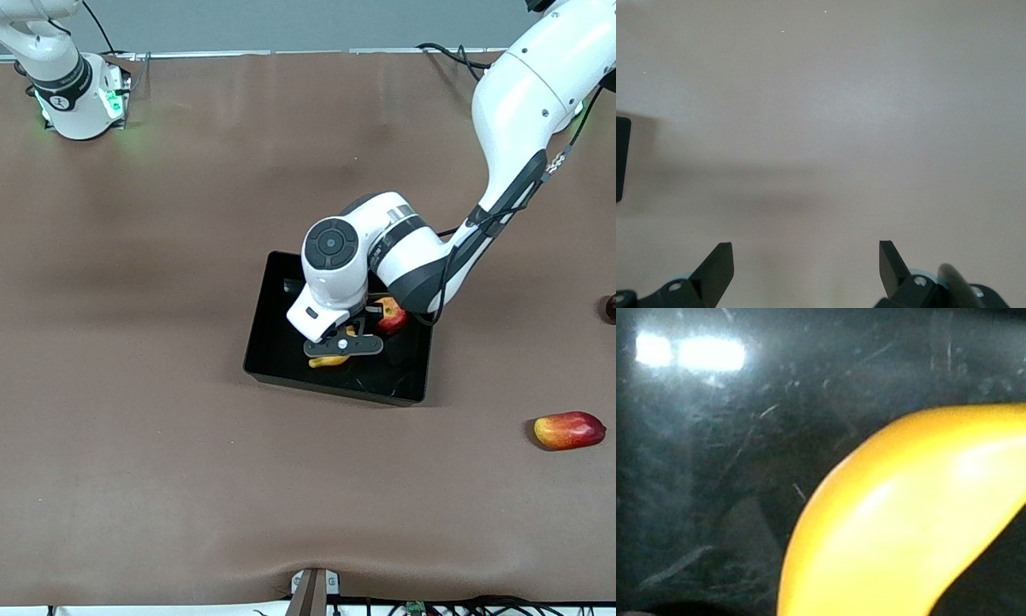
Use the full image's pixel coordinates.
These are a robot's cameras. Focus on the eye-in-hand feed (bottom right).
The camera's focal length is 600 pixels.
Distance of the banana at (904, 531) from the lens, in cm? 12.5 cm.
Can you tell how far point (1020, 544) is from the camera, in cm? 19.7 cm.
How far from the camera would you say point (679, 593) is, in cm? 22.3 cm.
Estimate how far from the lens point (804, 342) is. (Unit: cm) 20.2 cm.
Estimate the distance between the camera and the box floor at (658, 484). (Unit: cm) 21.8 cm.
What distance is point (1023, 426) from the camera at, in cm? 12.3 cm.
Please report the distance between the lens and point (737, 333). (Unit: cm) 20.6 cm.
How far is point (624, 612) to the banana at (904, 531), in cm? 12.3 cm.
